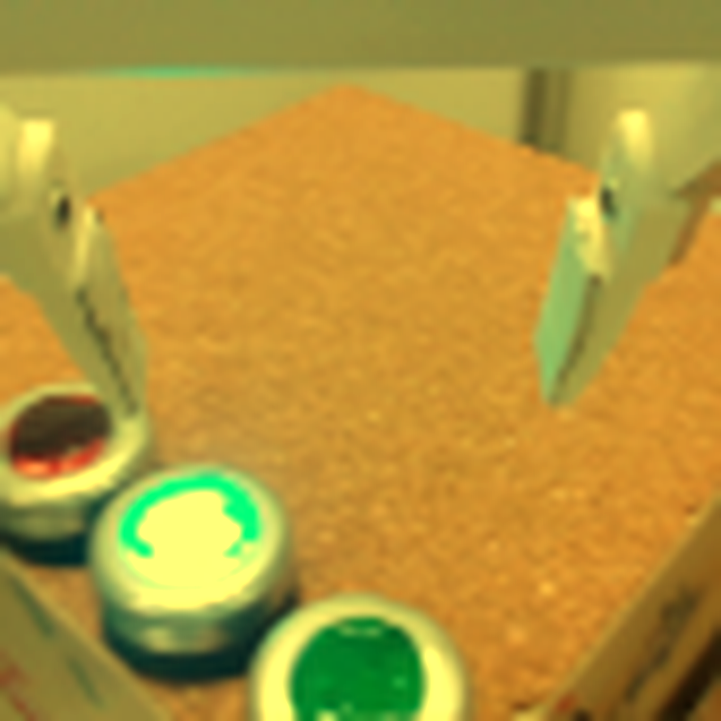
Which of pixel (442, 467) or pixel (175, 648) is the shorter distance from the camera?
I'd say pixel (175, 648).
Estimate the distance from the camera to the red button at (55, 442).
Its depth is about 34.5 centimeters.
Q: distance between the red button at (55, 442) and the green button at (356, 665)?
Best guess: 14.9 centimeters.
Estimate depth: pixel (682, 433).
It's roughly 39.7 centimeters from the lens.
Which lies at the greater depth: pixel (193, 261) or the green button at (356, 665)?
That would be pixel (193, 261).
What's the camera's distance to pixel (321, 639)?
Somewhere near 28.0 centimeters.
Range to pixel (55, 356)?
It's roughly 45.0 centimeters from the lens.
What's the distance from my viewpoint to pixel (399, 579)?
It's 34.0 centimeters away.
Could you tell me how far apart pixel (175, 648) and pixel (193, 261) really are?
About 26.6 centimeters.
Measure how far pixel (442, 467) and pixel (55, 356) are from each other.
About 20.3 centimeters, straight-line.
